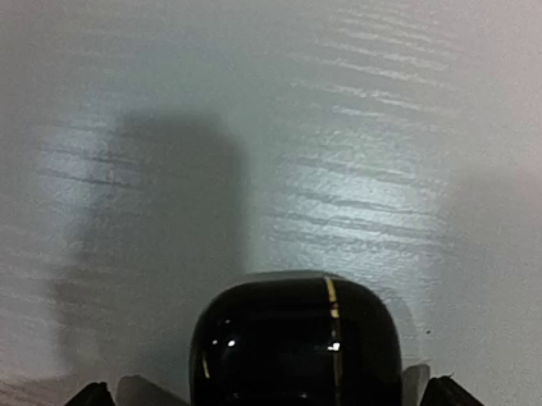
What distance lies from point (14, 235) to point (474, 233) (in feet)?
0.383

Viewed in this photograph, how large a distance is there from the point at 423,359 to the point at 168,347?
6.2 centimetres

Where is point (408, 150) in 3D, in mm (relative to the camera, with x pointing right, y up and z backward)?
(33, 12, -101)

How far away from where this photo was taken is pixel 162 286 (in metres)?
0.100

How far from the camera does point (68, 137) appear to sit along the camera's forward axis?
100 mm

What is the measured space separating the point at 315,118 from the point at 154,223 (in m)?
0.045

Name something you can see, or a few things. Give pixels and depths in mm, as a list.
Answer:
- glossy black charging case (296, 383): 80 mm

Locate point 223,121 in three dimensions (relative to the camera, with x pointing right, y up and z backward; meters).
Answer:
(-0.011, 0.019, -0.101)

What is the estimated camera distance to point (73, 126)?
0.100 metres

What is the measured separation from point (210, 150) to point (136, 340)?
0.049 meters

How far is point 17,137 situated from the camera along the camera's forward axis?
10.0cm

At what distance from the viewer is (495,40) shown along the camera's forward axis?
102mm

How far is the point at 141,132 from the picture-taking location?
101 mm

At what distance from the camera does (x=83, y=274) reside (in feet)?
0.326

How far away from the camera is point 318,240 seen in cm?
10.0
